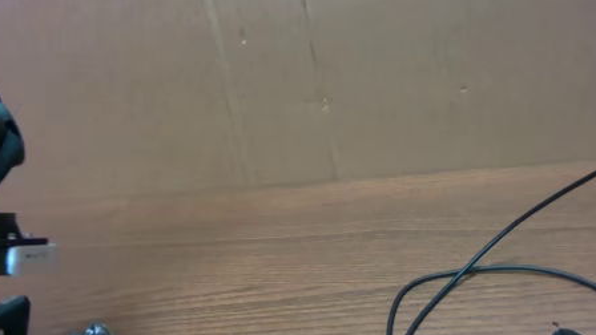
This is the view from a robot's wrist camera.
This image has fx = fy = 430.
> What is the distance between the camera and the surface at (245, 241)?
Roughly 54.8 cm.
> Quick check: how far is the surface at (220, 210) from the surface at (245, 241)?
Roughly 11.7 cm.
> how far between the surface at (236, 125) and the surface at (164, 193)
Roughly 19.5 cm.
> At what distance from the camera does the surface at (446, 295) appear?
Roughly 36.8 cm.
> How far from the camera would you say the surface at (236, 125) is?
Roughly 68.3 cm.
> From the camera, how far is the surface at (550, 190)?
Roughly 48.9 cm.
